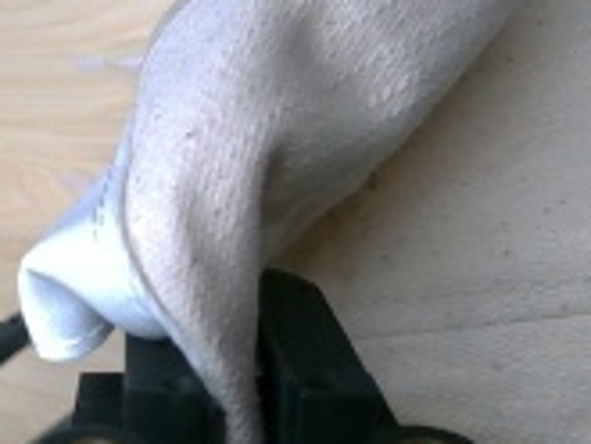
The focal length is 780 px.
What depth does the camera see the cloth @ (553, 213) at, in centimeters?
14.9 cm

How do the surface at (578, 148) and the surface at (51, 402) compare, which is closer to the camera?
the surface at (578, 148)

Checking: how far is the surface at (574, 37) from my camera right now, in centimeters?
14.8 cm

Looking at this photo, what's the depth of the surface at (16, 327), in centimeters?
34.5 cm

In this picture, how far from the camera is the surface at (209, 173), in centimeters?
8.2 cm

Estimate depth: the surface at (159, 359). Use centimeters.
8.4 cm

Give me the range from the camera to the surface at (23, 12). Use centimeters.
51.9 cm

